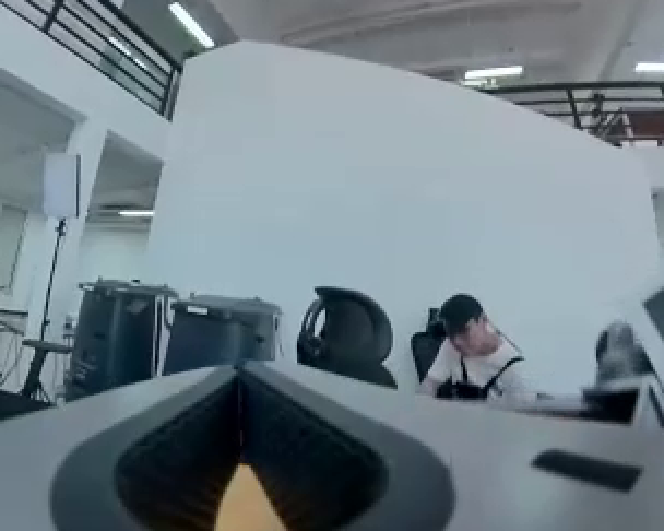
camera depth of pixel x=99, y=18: 2.09 meters
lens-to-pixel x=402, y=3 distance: 5.76 meters
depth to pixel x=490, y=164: 2.37 meters
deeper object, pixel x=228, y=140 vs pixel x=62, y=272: pixel x=228, y=140
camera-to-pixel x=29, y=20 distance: 1.42 meters
